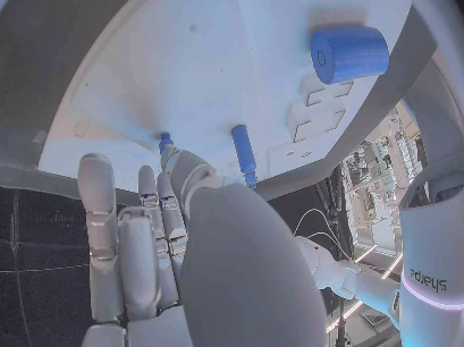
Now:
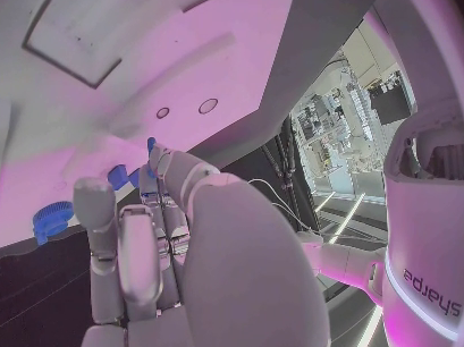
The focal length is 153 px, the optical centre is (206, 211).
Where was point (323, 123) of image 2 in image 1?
[371, 170]
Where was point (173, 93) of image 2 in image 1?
[297, 146]
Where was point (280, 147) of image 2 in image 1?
[330, 188]
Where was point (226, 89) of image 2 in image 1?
[315, 147]
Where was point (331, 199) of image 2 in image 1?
[372, 252]
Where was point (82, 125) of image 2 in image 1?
[262, 146]
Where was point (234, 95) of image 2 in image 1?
[316, 150]
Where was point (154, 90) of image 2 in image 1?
[294, 144]
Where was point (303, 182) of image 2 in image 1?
[346, 226]
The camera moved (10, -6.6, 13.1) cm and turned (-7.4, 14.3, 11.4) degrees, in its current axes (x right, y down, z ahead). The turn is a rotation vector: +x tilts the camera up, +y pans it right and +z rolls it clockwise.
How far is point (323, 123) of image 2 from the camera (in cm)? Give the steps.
Same point in image 1: (371, 170)
Lens distortion: too large to triangulate
Estimated depth ≈ 249.0 cm
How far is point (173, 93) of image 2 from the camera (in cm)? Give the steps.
Same point in image 1: (297, 146)
Lens distortion: too large to triangulate
Estimated depth ≈ 10.5 cm
